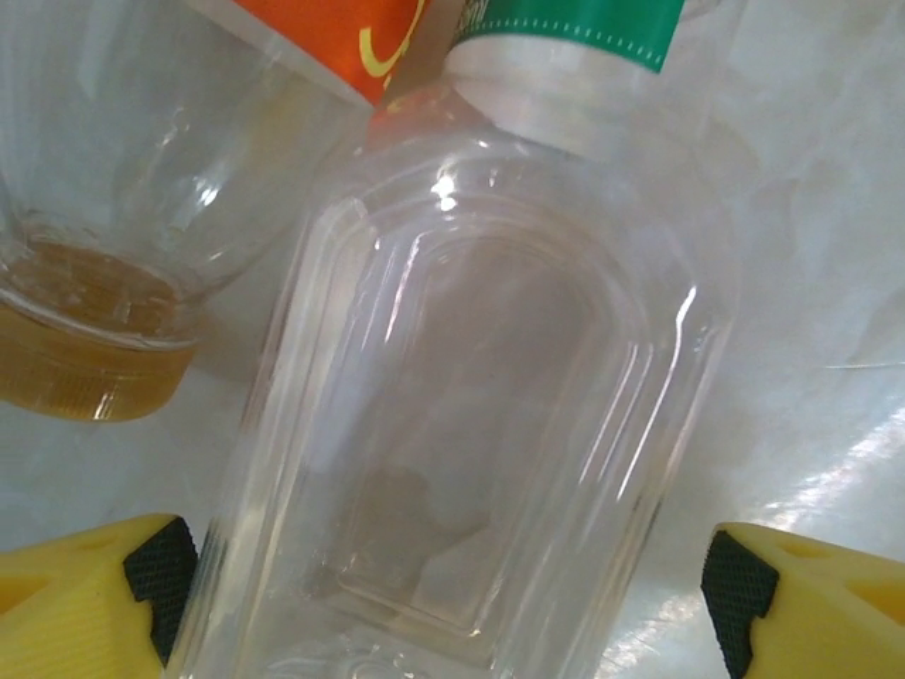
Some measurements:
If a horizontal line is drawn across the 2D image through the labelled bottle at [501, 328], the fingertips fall below it.
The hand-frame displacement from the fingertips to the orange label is 1 in to the left, 3 in up and 1 in forward.
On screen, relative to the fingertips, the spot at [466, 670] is lower.
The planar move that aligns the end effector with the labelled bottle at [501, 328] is 0 in to the right and 1 in up.
